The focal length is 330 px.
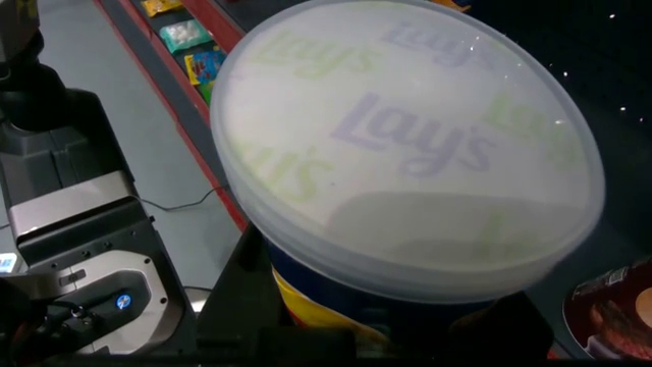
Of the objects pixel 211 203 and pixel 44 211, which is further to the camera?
pixel 211 203

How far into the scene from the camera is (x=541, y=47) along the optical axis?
44.4 cm

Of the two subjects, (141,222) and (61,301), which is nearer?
(61,301)

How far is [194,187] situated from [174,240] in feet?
0.755

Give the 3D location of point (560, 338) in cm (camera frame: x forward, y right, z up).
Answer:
(26.6, 18.5, -12.1)

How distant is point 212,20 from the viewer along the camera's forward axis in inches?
19.73

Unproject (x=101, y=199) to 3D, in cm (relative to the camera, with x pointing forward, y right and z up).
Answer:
(45.1, -29.9, -1.9)

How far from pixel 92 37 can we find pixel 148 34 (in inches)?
39.30

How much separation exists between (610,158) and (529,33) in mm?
193

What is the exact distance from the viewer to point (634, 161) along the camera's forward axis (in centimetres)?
37.4

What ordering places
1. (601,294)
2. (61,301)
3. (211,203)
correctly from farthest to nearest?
(211,203), (61,301), (601,294)

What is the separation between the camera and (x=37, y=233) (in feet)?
1.363

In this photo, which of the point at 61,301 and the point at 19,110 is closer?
the point at 61,301

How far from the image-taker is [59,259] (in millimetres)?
420

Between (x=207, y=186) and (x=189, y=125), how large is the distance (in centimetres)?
27.7

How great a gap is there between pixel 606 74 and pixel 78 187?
2.243 feet

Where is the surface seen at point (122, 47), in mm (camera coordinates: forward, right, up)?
(1785, -1073, 731)

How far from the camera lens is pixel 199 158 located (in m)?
1.413

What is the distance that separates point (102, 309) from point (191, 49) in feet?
2.859

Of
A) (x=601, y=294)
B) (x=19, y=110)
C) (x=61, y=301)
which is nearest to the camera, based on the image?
(x=601, y=294)

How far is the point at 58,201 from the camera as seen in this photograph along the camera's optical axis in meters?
0.440

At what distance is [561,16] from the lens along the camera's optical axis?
1.348 feet

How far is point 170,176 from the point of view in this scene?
4.621 feet
